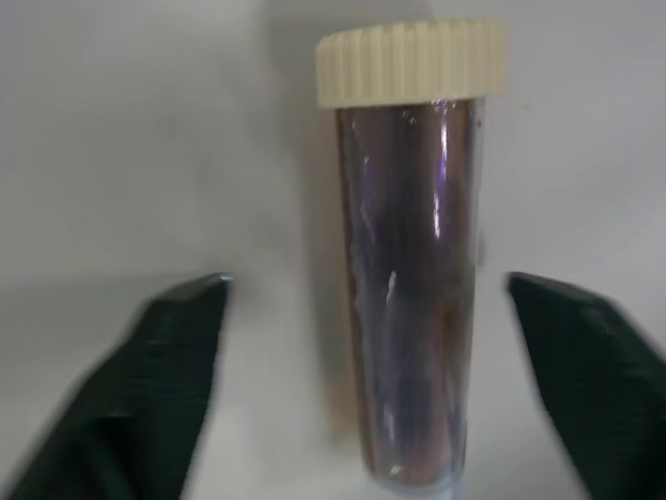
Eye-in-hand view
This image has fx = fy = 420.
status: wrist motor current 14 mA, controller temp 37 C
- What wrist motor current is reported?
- The reported wrist motor current is 14 mA.
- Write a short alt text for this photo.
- A capped tube with dark contents lies on a pale surface between two dark gripper fingers.
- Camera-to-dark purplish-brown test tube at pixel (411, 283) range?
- about 9 cm
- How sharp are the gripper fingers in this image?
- Blurry, out of focus
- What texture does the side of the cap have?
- It has vertical ridges running around its side.
